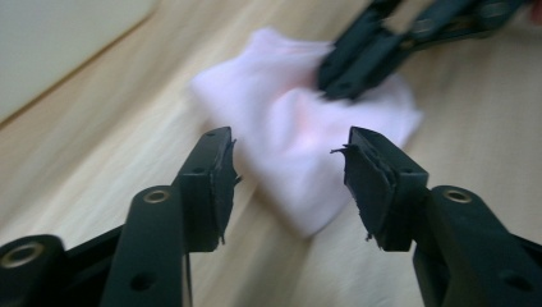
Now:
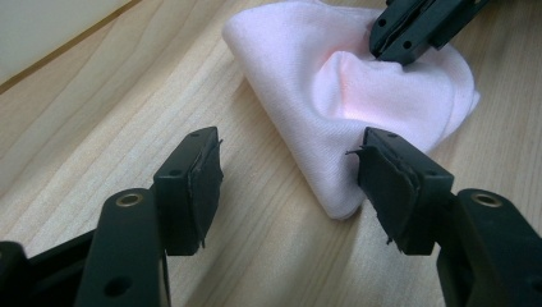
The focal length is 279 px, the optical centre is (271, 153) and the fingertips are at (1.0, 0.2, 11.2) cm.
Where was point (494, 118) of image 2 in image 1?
[438, 138]
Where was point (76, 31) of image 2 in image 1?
[64, 71]
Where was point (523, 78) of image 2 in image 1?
[466, 100]
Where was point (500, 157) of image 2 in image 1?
[444, 173]
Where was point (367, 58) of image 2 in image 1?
[316, 95]
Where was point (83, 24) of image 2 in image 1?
[71, 65]
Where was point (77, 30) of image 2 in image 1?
[65, 70]
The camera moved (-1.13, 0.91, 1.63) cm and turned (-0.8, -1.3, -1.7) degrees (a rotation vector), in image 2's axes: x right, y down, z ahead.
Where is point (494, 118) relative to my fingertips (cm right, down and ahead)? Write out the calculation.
In image 1: (438, 138)
Lens distortion: small
Corrected for the turn = (438, 138) rotated by (0.8, 1.3, 1.7) degrees = (447, 139)
Shift in x = 447 − 494 = -47 px
Pixels from centre = 447 − 271 = 176 px
Depth = (focal length × move right − pixels from centre × move ahead) ÷ shift = (279 × (-1.13) − 176 × 1.63) ÷ (-47) = (-315.27 − 286.88) ÷ (-47) = -602.15 ÷ (-47) = 12.8 cm
Right of the camera ≈ 10.4 cm
Down from the camera ≈ -1.6 cm
Offset = (right, down, depth) − fingertips = (10.4, -1.6, 12.8) − (1.0, 0.2, 11.2) = (9.4, -1.8, 1.6) cm
Between the fingers? no
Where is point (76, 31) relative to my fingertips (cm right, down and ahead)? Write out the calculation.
In image 1: (64, 71)
Lens distortion: small
Corrected for the turn = (64, 71) rotated by (0.8, 1.3, 1.7) degrees = (75, 62)
Shift in y = 62 − 31 = 31 px
Pixels from centre = 62 − 153 = -91 px
Depth = (focal length × move down − pixels from centre × move ahead) ÷ shift = (279 × 0.91 − (-91) × 1.63) ÷ 31 = (253.89 − (-148.33)) ÷ 31 = 402.22 ÷ 31 = 13.0 cm
Right of the camera ≈ -9.2 cm
Down from the camera ≈ -5.8 cm
Offset = (right, down, depth) − fingertips = (-9.2, -5.8, 13.0) − (1.0, 0.2, 11.2) = (-10.2, -6.0, 1.8) cm
Between the fingers? no
